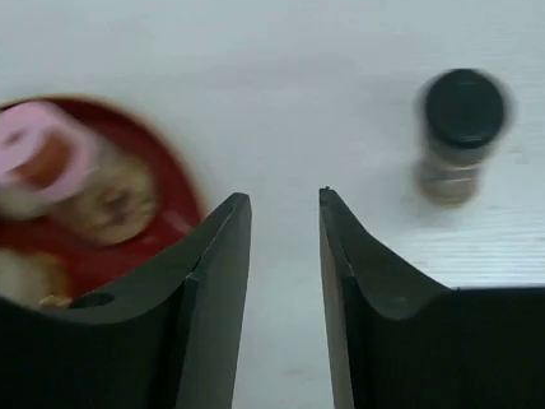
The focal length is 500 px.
Distance from the jaw tips to the small black-capped bottle located at column 464, row 107 along the approach axis?
A) 121 mm B) 307 mm C) 76 mm D) 193 mm
C

Distance from the jaw tips to the pink-lidded bottle located at column 98, row 190 along the approach axis?
A) 39 mm B) 85 mm
B

Distance from the jaw tips to the pink lid located at column 36, row 149 along the approach axis?
A) 79 mm B) 114 mm
A

Looking at the image, is the small black-capped bottle located at column 464, row 107 situated on the gripper's left or right?
A) right B) left
A

Which way must you shift to be aligned with the pink-lidded bottle located at column 98, row 190: left or right?
A) right B) left
B

